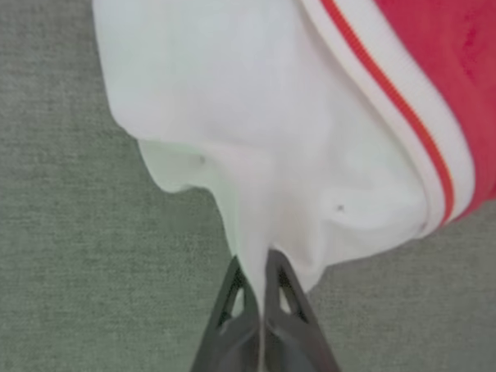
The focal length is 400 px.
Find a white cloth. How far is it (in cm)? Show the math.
Location: (205, 83)
Edge pixels: (154, 180), (335, 60)
Apparent span = √((335 - 154)² + (180 - 60)²) = 217 px
True span ≈ 5.9 cm
Distance from the camera = focal length × true span / apparent span = 400 × 5.9 / 217 = 10.9 cm
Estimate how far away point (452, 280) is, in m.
0.146
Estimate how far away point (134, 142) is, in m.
0.114
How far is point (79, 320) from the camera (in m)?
0.124
